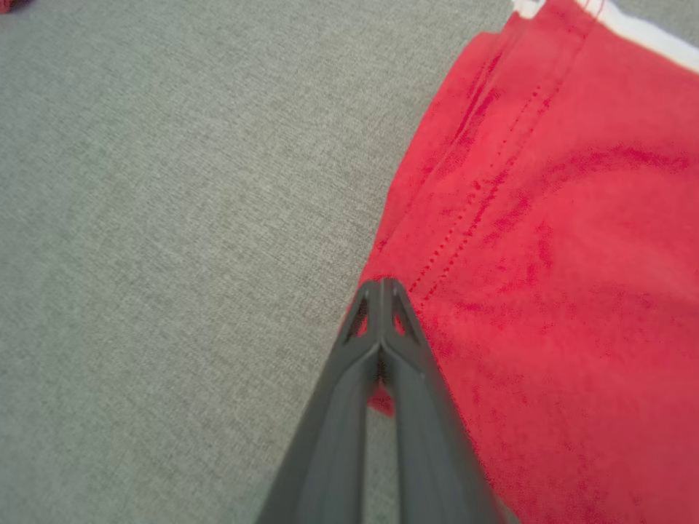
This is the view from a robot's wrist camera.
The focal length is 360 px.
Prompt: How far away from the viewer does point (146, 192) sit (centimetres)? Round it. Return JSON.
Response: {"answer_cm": 16}

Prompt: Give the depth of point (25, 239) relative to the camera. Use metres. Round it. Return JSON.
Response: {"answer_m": 0.16}

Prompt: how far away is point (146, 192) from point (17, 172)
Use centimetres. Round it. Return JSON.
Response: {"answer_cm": 7}

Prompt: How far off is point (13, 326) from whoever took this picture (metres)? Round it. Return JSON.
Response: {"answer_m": 0.15}

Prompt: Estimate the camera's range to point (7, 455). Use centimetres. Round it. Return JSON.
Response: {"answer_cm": 15}

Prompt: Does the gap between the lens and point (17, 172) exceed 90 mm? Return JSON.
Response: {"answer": true}

